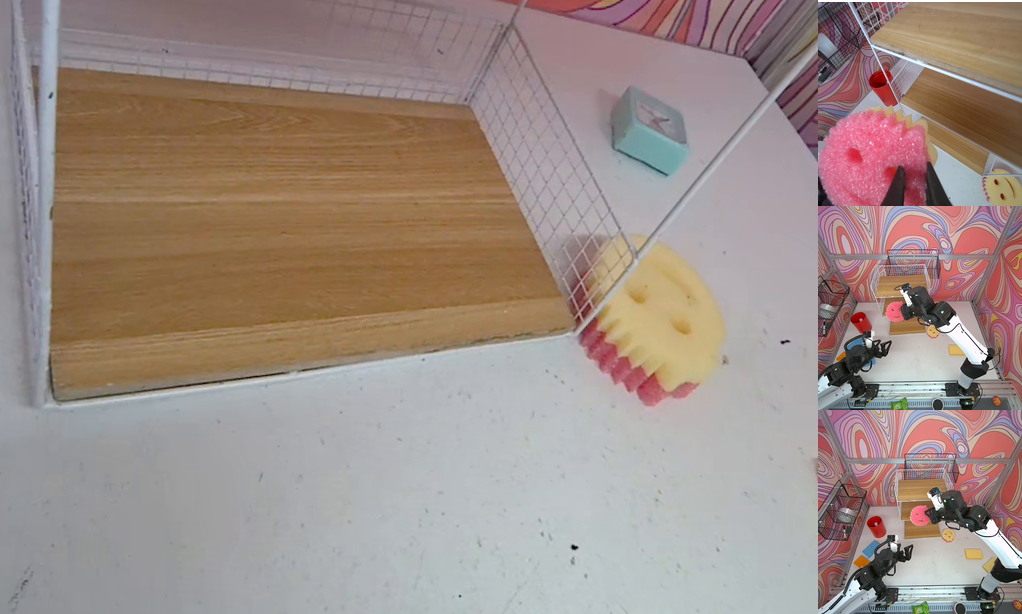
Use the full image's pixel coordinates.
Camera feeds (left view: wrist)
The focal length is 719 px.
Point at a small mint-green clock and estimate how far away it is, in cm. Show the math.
Pixel: (653, 130)
Edges: (612, 110), (689, 151)
Span in pixels = sqrt((689 - 612)^2 + (151 - 110)^2) = 87 px
True span ≈ 7.3 cm
Distance from the camera = focal length * true span / span in pixels = 719 * 7.3 / 87 = 60.3 cm
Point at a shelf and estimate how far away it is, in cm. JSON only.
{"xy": [294, 232], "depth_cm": 40.3}
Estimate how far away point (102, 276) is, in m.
0.337
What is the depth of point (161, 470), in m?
0.313
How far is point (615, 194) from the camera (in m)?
0.591
